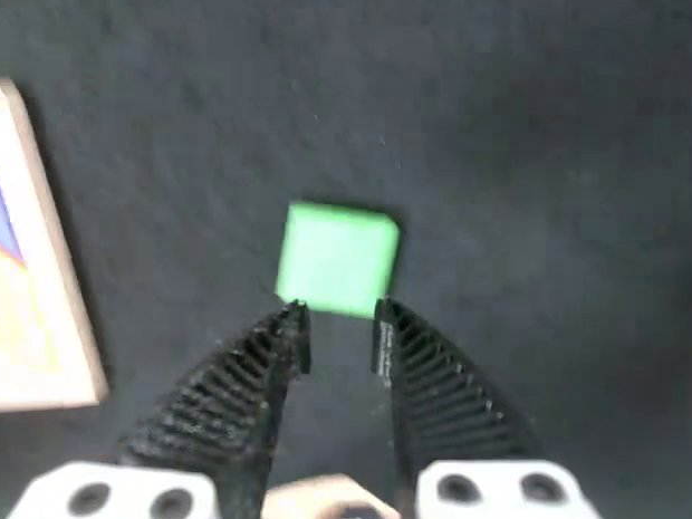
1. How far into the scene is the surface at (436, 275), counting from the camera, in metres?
Somewhere near 0.192 metres.
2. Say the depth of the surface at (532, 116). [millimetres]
The camera is 171 millimetres from the surface at (532, 116).
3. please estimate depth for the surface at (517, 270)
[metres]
I'd estimate 0.191 metres.
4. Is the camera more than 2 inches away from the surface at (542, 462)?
yes
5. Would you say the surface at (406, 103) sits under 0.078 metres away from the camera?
no
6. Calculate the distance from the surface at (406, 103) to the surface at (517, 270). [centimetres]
About 7.5 centimetres apart.
